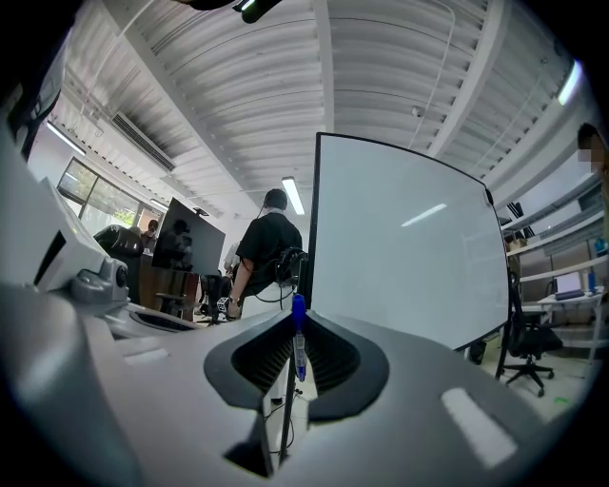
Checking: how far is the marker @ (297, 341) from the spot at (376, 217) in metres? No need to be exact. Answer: 0.4 m
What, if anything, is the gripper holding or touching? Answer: The gripper appears to be holding a pen or marker with a blue cap.
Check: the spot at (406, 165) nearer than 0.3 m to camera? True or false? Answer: false
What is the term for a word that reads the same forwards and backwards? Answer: Such a word is called a palindrome.
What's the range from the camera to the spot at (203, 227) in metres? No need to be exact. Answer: 1.6 m
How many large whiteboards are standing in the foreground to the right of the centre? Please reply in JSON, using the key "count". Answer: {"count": 1}
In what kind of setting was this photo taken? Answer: It was taken in an indoor workspace resembling an office or laboratory, with a white ribbed ceiling.
